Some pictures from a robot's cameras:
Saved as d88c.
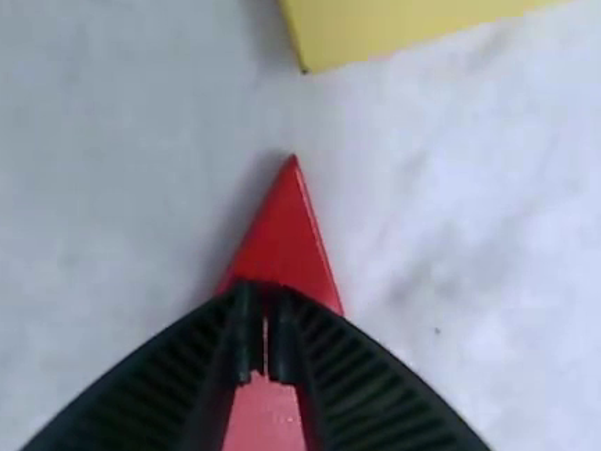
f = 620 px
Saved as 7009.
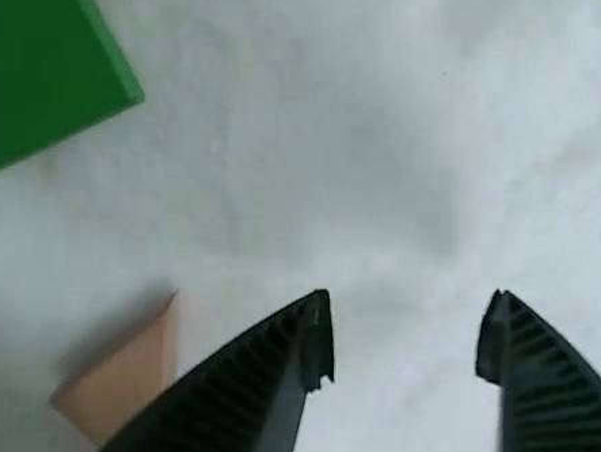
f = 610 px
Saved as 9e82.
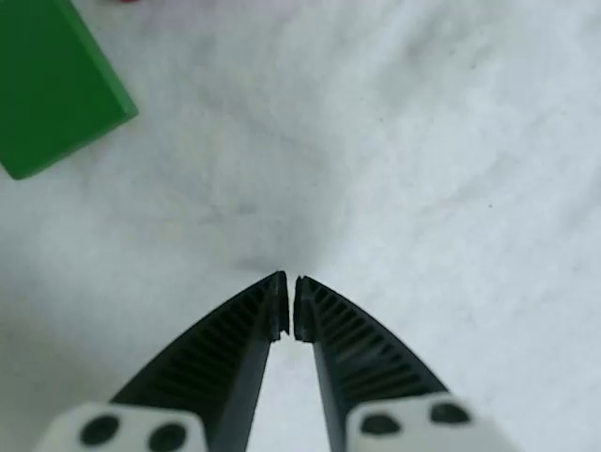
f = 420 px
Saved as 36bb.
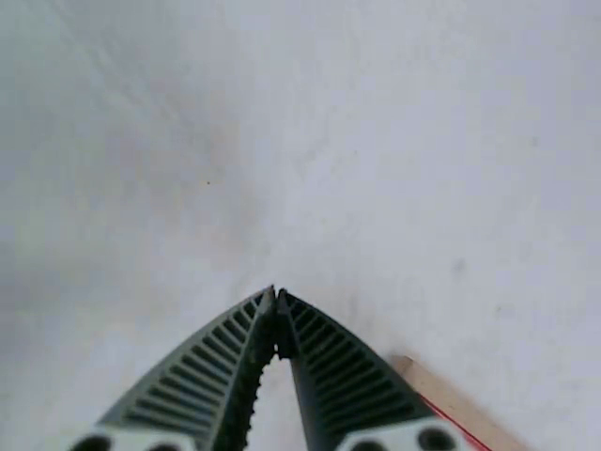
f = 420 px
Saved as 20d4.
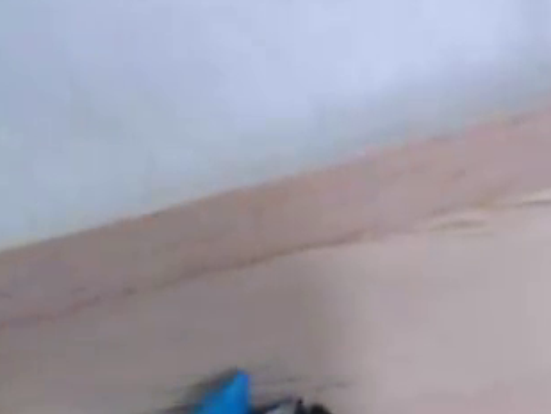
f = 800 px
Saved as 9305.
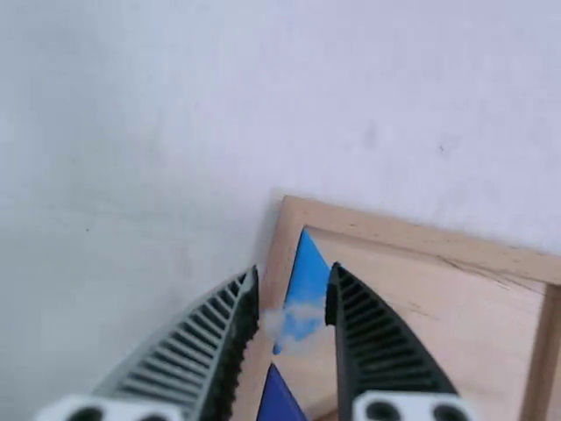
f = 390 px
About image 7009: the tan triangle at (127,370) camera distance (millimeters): 128
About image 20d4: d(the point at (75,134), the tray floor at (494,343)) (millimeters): 64
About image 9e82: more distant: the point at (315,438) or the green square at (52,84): point at (315,438)
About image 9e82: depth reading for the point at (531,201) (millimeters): 125
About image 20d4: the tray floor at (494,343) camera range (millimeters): 111
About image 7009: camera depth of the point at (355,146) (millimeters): 125
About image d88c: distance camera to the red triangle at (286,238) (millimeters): 119
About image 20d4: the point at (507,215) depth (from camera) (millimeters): 107
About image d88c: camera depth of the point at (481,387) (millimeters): 134
